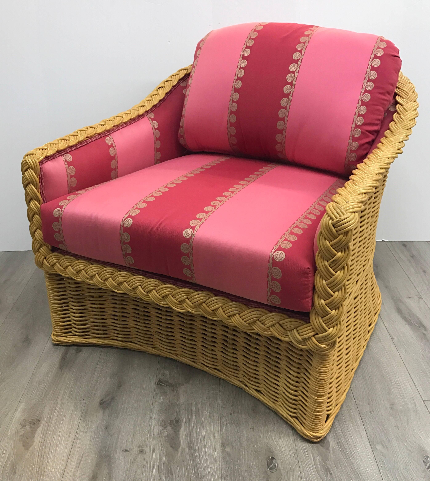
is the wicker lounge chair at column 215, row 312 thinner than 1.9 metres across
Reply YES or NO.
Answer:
YES.
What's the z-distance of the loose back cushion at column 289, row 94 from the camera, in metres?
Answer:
1.877
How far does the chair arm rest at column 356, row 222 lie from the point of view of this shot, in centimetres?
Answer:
144.0
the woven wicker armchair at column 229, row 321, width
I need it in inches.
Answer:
34.2
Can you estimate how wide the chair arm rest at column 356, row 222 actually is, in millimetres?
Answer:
114
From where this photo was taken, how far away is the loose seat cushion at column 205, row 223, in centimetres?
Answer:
162.0
